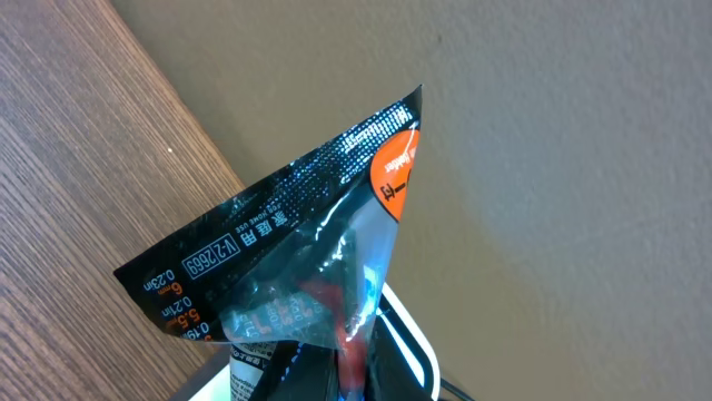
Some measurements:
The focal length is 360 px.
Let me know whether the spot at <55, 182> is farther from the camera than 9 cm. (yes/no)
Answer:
yes
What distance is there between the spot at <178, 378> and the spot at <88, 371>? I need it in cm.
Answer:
Around 4.0 cm.
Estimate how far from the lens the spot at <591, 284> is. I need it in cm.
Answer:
Approximately 20.0 cm.
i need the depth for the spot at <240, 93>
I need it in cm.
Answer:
About 25.2 cm.
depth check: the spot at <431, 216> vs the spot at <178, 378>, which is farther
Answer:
I'd go with the spot at <431, 216>.
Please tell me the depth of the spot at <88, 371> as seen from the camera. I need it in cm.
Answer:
16.0 cm or so.
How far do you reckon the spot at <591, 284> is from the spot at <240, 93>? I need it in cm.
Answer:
25.0 cm or so.
